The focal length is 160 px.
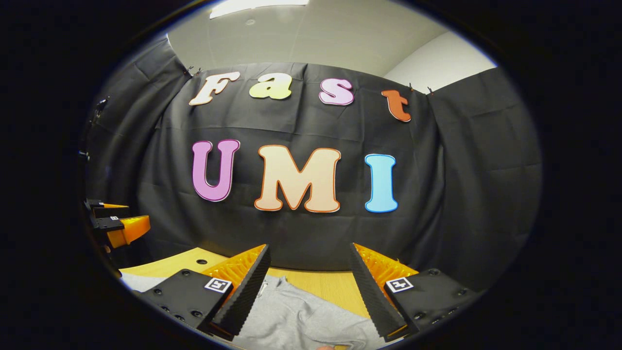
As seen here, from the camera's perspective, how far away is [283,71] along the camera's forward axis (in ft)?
2.387

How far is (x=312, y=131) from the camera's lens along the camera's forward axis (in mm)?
714

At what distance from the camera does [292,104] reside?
28.18 inches

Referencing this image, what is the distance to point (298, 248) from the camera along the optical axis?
61.9 centimetres

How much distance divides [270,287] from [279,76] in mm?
1175

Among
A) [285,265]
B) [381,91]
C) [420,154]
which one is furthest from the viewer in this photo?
[381,91]

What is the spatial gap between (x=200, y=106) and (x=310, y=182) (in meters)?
0.745

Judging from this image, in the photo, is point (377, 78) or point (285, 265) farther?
point (377, 78)

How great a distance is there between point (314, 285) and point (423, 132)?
1.124 m

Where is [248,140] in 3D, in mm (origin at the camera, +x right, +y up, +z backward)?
(-285, 199, -650)

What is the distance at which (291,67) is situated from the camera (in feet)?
2.443

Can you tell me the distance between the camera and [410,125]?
2.577ft

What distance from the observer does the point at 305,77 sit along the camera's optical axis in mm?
790

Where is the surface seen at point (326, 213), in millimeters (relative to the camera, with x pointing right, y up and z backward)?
(67, -169, -650)

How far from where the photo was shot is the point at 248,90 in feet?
2.175

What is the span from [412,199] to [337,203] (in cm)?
40.6

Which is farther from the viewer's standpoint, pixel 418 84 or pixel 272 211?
pixel 418 84

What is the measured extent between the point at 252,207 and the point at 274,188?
0.457 ft

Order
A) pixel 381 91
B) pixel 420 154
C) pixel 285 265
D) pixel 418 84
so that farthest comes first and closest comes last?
pixel 418 84, pixel 381 91, pixel 420 154, pixel 285 265

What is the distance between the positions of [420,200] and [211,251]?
44.00 inches

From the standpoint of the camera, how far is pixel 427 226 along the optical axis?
64.3cm

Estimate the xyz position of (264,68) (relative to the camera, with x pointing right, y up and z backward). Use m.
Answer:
(-0.291, 0.781, -0.703)

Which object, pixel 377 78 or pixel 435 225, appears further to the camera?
pixel 377 78
